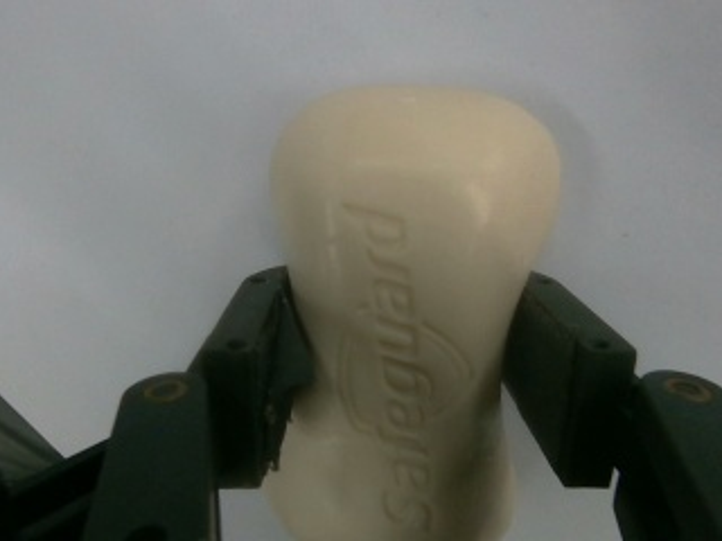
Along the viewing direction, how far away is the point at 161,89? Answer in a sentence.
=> That's 105 mm.
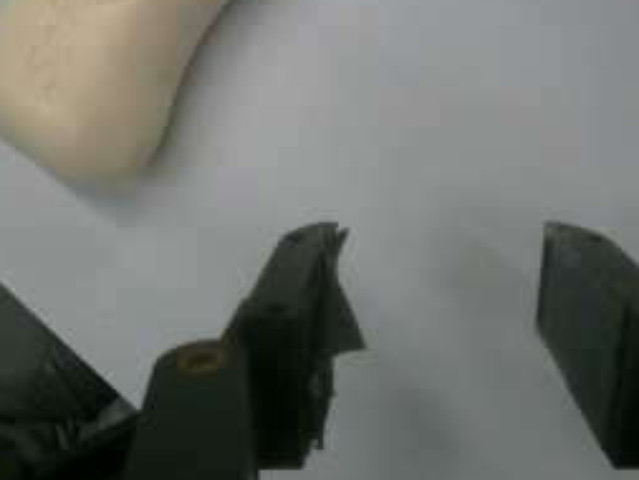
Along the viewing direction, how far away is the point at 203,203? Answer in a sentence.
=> That's 152 mm.
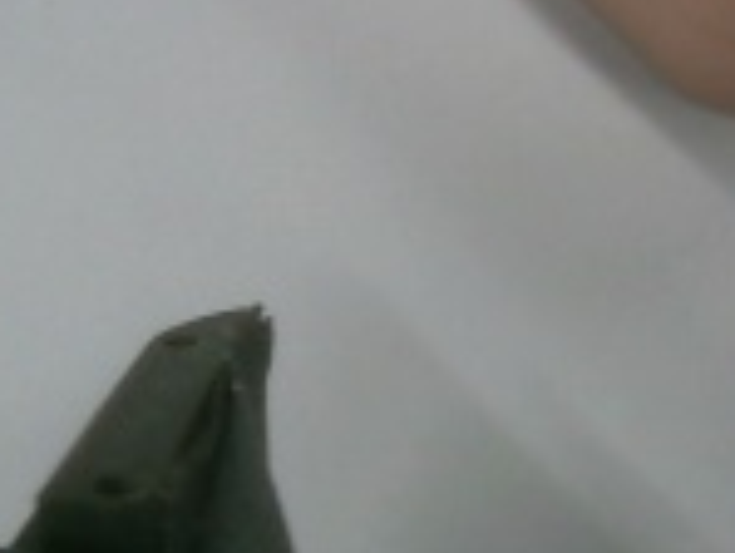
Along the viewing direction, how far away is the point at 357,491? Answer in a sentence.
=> That's 127 mm.
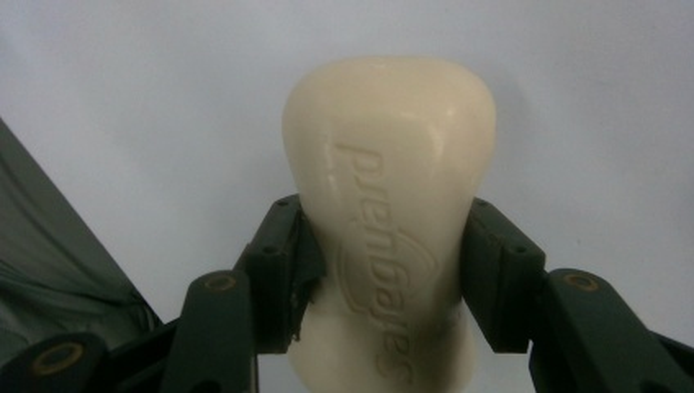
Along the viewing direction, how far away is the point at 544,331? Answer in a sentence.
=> That's 65 mm.
